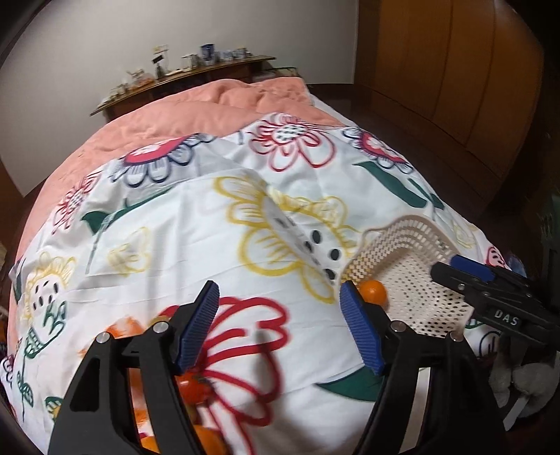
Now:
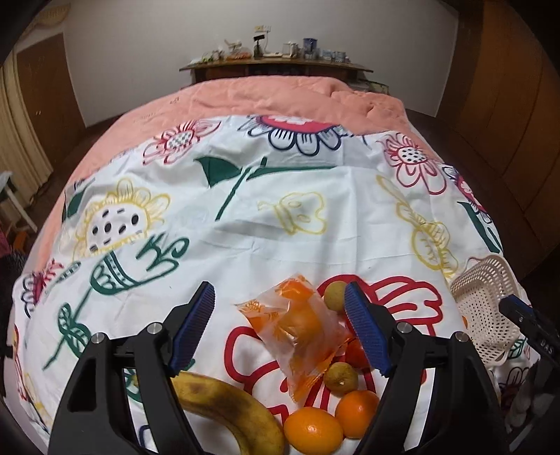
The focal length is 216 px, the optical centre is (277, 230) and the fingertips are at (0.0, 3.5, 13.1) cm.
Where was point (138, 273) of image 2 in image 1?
[45, 337]
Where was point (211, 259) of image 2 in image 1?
[79, 315]
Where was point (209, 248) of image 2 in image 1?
[76, 306]
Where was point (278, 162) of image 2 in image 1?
[136, 199]
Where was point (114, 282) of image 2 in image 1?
[34, 348]
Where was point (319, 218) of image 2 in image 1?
[144, 254]
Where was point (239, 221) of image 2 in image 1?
[88, 277]
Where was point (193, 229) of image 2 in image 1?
[68, 292]
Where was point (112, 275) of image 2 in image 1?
[33, 343]
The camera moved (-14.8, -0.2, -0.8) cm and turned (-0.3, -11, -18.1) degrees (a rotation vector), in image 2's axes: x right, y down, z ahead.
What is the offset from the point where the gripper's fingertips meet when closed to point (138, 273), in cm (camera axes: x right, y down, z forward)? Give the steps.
In image 1: (45, 337)
Lens distortion: too large to triangulate
Depth ≈ 17.5 cm
Right of the camera ≈ -13.5 cm
Down from the camera ≈ 4.2 cm
From the fingertips = (right, down, depth) − fingertips = (-13.5, 4.2, 17.5) − (0.0, 3.5, 13.1) = (-13.5, 0.7, 4.4) cm
Would the fingertips close on that exact spot? no
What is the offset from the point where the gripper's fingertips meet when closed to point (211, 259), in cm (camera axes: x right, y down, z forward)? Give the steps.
In image 1: (79, 315)
Lens distortion: too large to triangulate
Depth ≈ 20.2 cm
Right of the camera ≈ -6.4 cm
Down from the camera ≈ 2.9 cm
From the fingertips = (right, down, depth) − fingertips = (-6.4, 2.9, 20.2) − (0.0, 3.5, 13.1) = (-6.4, -0.6, 7.1) cm
Would the fingertips close on that exact spot? no
